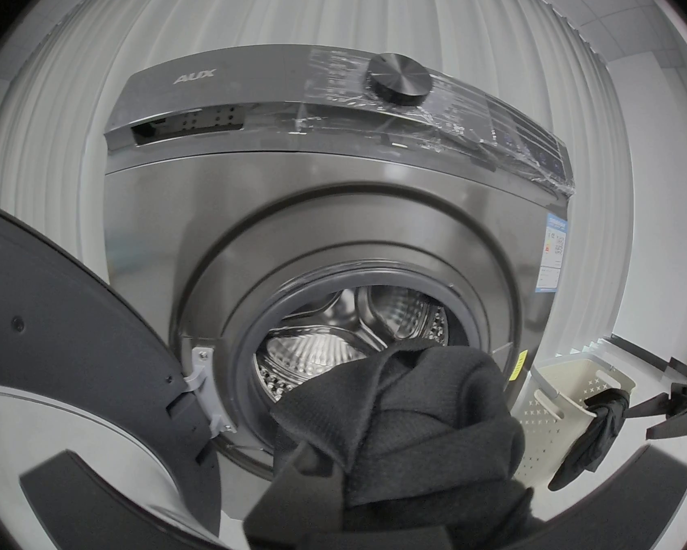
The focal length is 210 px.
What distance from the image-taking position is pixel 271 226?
0.176m

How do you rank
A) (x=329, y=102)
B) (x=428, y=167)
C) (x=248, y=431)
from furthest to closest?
(x=248, y=431) → (x=428, y=167) → (x=329, y=102)

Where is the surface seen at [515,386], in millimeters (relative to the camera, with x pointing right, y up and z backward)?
(292, -188, -262)

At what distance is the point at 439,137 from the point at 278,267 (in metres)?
0.189

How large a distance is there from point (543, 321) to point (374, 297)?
0.362 metres

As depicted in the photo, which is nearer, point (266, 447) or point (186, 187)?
point (186, 187)

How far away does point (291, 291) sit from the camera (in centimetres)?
18.7

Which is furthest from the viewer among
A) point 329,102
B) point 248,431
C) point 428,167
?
point 248,431

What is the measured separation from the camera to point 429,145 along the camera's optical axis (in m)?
0.165

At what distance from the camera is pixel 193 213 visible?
0.157m

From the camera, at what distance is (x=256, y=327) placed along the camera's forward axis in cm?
18.9

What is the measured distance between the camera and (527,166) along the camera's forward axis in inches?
6.84

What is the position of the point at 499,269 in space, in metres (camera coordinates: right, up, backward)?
(0.183, 0.009, -0.210)

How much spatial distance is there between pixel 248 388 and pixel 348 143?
0.874ft

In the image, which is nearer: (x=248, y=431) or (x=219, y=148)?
(x=219, y=148)

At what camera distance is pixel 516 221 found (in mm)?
195

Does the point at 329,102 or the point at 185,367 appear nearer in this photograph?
the point at 329,102

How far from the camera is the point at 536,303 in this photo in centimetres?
22.8

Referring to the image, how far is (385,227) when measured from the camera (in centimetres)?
19.1

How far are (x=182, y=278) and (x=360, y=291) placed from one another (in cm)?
37.6

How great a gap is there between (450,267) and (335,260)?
12.3cm

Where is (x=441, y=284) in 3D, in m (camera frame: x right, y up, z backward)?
(0.101, -0.010, -0.204)

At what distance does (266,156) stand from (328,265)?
0.107 m
